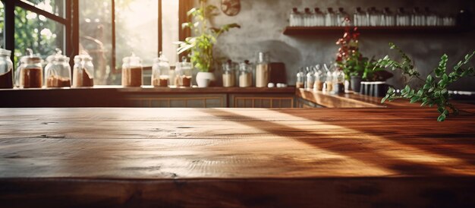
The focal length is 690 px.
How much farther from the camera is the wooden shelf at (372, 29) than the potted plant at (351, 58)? roughly 3.3 feet
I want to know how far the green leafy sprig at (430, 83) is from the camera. roughly 7.5 feet
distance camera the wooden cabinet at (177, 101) roughly 14.5 feet
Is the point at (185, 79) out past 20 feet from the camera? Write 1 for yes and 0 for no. 0
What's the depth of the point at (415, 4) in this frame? roughly 16.1 feet
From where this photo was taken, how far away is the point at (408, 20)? roughly 15.7 feet
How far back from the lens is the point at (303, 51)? roughly 16.3 feet
